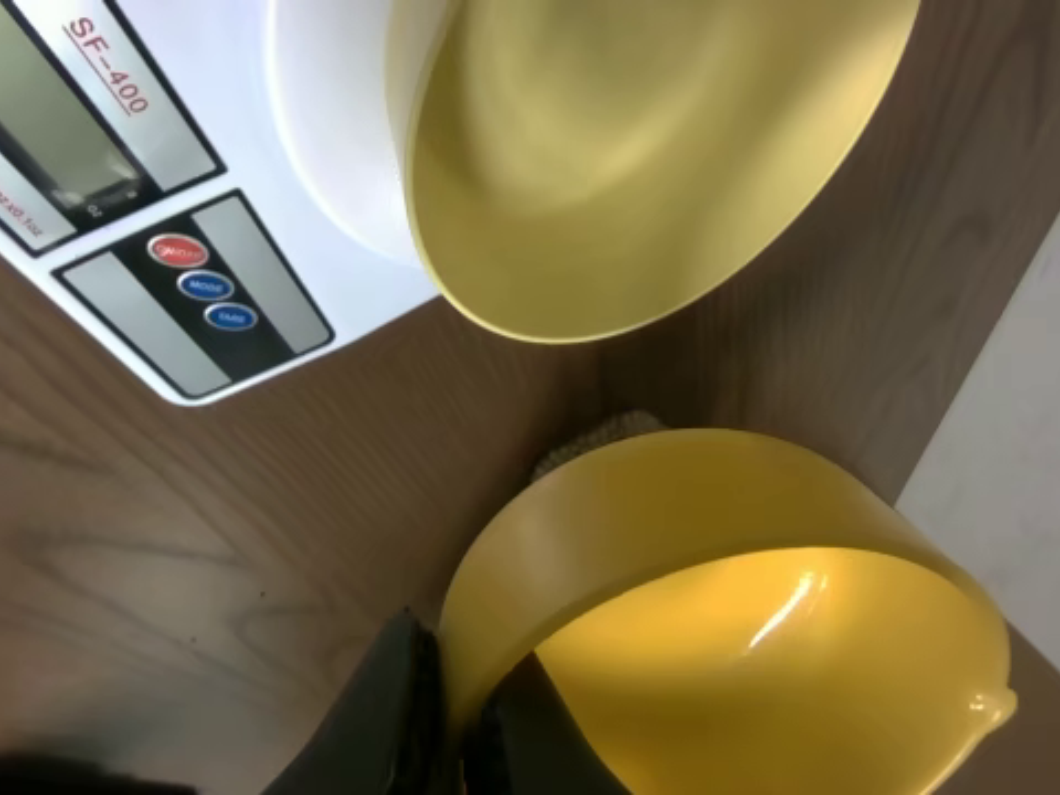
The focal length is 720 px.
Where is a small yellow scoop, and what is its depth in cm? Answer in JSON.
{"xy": [771, 648], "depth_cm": 11.4}
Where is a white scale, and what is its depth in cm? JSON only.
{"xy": [149, 135], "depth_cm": 16.9}
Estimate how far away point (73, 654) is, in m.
0.356
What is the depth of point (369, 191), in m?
0.185
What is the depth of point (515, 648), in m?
0.070
